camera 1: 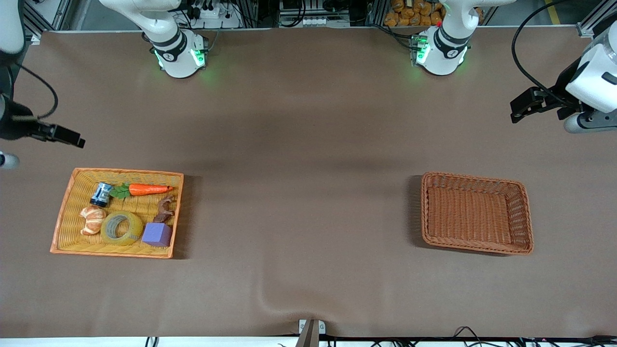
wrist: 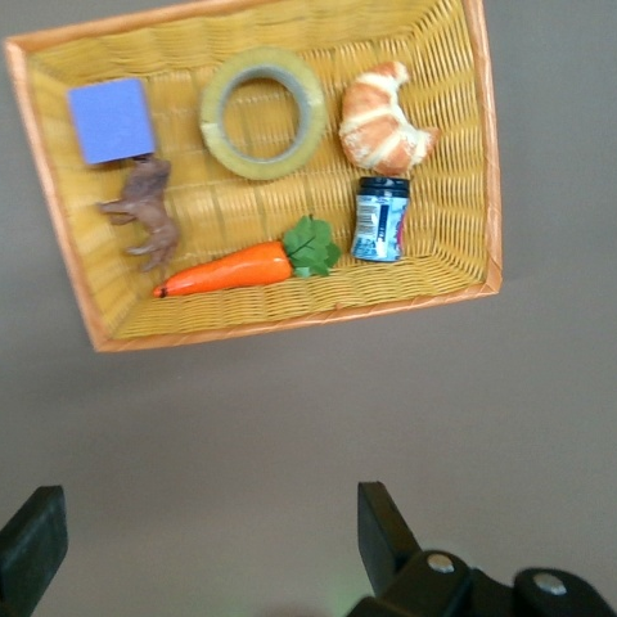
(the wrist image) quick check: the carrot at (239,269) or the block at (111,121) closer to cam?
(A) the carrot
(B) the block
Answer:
B
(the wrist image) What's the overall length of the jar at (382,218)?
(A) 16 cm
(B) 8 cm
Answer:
B
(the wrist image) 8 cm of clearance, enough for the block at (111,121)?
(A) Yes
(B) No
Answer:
A
